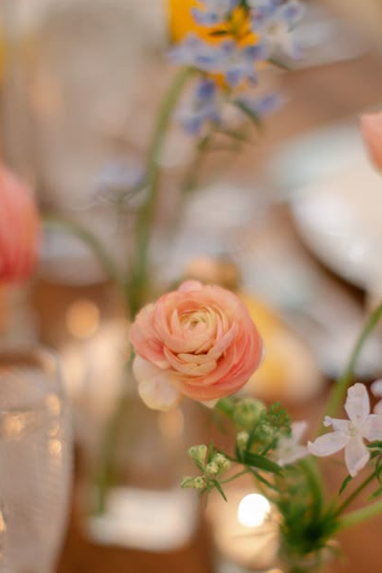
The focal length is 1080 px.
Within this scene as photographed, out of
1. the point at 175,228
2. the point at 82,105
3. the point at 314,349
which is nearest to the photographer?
the point at 175,228

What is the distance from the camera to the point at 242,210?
1115 millimetres

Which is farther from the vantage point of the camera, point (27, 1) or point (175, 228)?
point (27, 1)

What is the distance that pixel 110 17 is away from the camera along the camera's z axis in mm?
1084

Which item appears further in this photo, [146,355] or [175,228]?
[175,228]

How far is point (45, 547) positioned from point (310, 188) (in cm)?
56

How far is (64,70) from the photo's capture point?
1.10 m

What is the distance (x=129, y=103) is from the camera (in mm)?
1193

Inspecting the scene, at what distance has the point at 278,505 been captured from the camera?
0.56m

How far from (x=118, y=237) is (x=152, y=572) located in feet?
1.06

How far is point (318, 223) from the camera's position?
105cm

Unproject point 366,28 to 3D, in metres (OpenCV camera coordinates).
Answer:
(0.24, -0.36, 1.51)

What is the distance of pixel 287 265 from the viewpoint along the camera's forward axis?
1.03m

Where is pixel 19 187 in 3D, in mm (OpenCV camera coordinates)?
(-102, -58, 647)

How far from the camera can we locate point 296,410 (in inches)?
33.7

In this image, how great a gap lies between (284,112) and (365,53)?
0.20 metres

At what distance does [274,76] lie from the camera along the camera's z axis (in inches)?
53.6

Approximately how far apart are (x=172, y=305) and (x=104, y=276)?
1.85ft

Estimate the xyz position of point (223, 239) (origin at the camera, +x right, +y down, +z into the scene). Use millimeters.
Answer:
(31, -45, 1045)

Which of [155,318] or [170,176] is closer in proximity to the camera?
[155,318]

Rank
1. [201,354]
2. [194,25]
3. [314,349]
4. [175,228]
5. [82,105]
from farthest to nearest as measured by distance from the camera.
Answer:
[82,105], [314,349], [175,228], [194,25], [201,354]

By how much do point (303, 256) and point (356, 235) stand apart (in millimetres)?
55

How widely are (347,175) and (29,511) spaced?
59 centimetres
